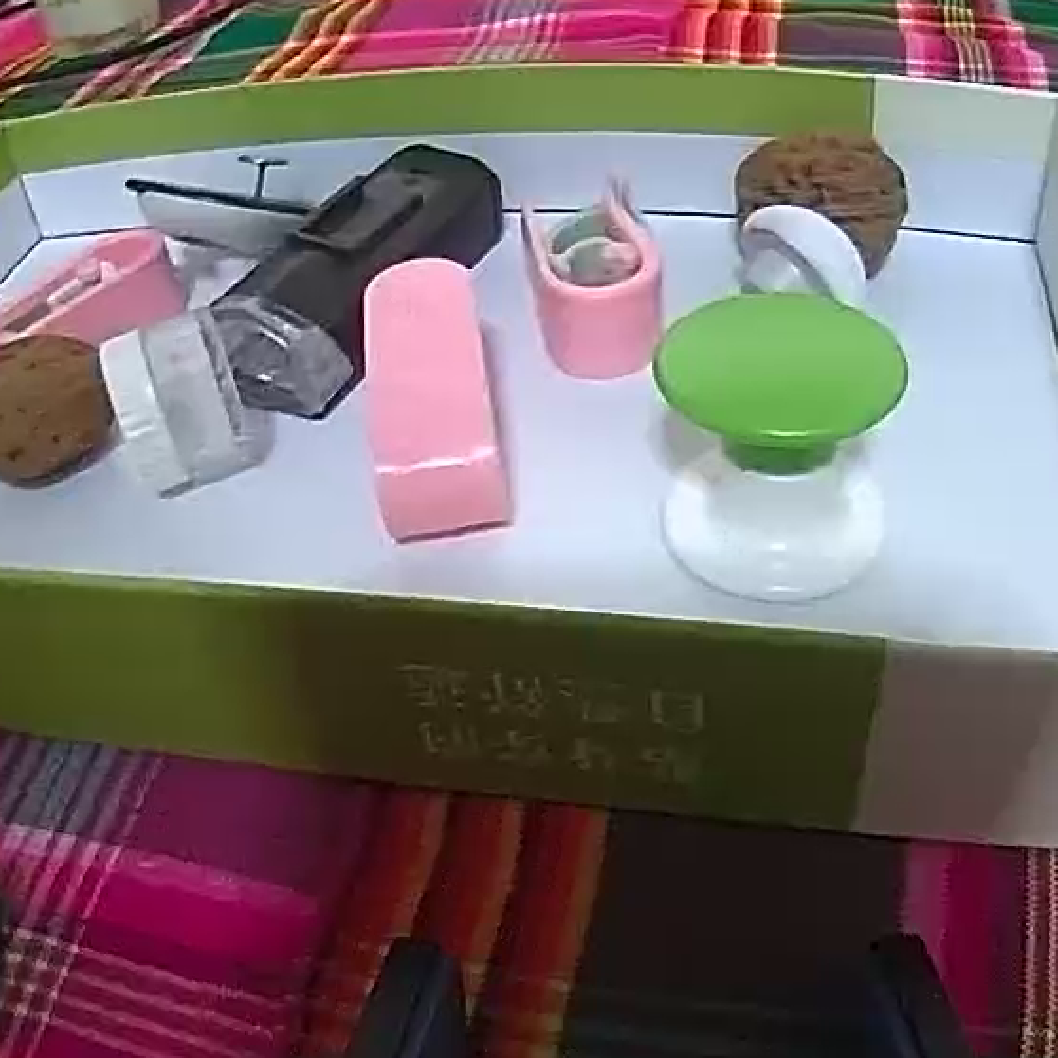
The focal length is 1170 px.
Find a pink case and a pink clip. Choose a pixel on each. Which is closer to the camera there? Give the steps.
Pink case: pixel (427, 402), depth ≈ 16.0 cm
Pink clip: pixel (596, 275), depth ≈ 20.1 cm
Comparison: 16.0 < 20.1
Answer: pink case
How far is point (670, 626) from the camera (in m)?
0.114
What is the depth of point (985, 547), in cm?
16.6
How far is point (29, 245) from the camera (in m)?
0.244
